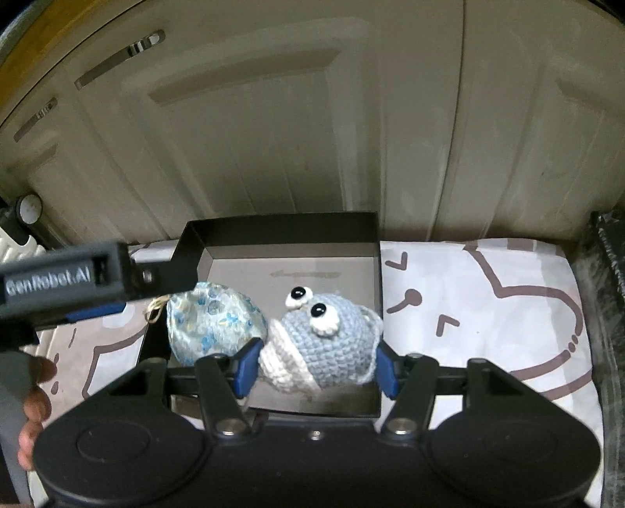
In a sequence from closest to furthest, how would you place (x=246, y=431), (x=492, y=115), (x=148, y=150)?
(x=246, y=431)
(x=492, y=115)
(x=148, y=150)

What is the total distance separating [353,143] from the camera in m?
0.22

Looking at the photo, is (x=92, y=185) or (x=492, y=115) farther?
(x=92, y=185)

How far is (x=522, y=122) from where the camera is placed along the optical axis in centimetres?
16.8

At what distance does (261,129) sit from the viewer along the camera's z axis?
0.22 metres

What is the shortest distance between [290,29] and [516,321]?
314 mm

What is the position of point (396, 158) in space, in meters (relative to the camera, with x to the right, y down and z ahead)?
(0.070, -0.099, 0.229)

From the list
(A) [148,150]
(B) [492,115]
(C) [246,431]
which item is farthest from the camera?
(A) [148,150]

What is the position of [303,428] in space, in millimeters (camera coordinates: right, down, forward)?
(-3, 33, 57)

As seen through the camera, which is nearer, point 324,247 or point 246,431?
point 246,431

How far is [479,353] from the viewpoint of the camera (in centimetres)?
22.6

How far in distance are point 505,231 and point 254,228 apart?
281 millimetres

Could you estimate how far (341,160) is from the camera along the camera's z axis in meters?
0.24

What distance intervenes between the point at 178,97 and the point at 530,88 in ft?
0.93

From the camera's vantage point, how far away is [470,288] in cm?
26.2

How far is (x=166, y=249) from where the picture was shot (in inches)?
13.95

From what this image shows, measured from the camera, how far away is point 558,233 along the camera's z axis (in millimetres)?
259

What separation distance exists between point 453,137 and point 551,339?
21.6 cm

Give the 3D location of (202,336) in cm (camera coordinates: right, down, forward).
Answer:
(-9.6, 5.3, 22.9)

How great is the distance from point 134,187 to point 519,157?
40.3 centimetres

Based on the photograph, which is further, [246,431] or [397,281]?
[397,281]

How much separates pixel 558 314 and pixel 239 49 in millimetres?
377

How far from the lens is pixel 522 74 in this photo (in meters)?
0.13
